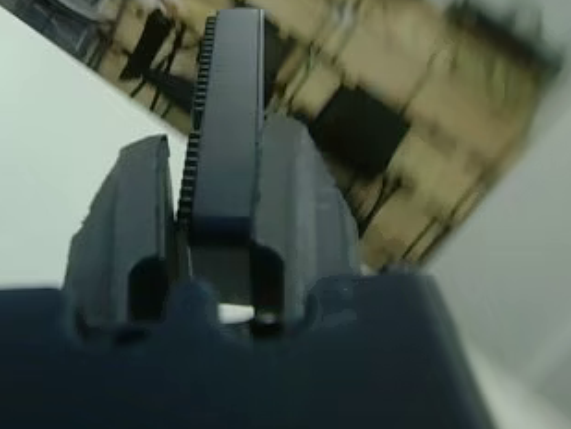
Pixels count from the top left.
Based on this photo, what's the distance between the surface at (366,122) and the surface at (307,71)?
0.58 m

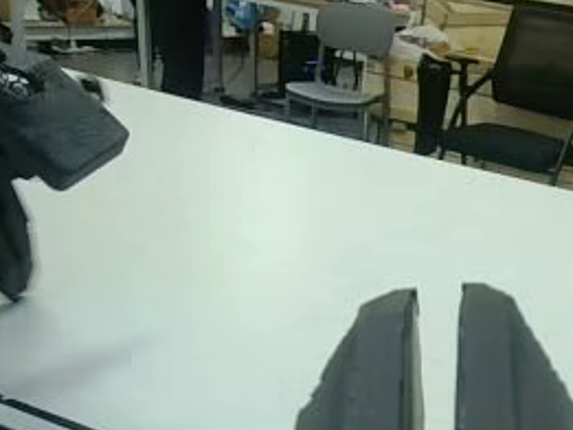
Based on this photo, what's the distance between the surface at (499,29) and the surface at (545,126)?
0.55 m

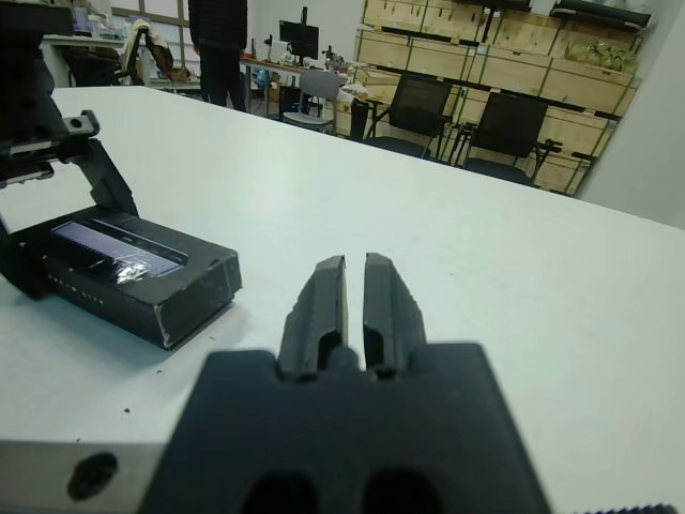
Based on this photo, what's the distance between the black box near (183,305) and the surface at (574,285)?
0.31 m

